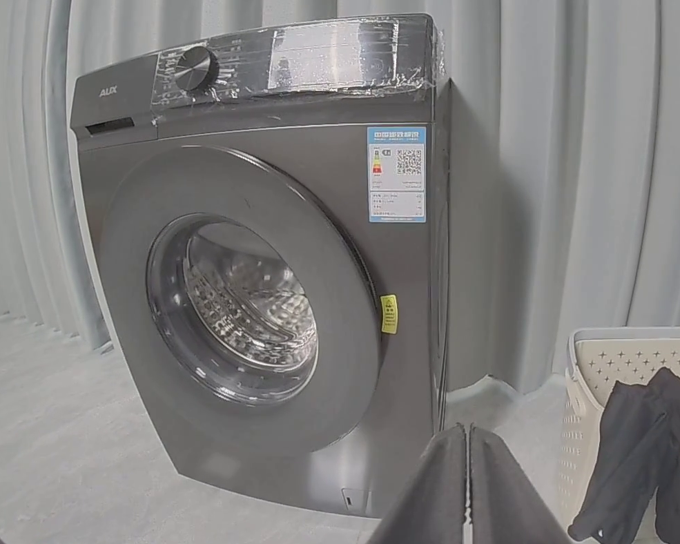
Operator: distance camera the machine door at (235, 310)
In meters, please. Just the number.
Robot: 0.671
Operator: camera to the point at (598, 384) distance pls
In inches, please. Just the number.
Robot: 23.2
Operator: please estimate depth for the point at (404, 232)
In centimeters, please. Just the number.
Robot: 42.1
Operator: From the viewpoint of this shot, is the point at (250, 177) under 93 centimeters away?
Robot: Yes
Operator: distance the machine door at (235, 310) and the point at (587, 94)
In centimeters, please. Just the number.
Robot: 90.6
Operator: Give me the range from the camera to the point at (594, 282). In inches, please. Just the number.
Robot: 30.1
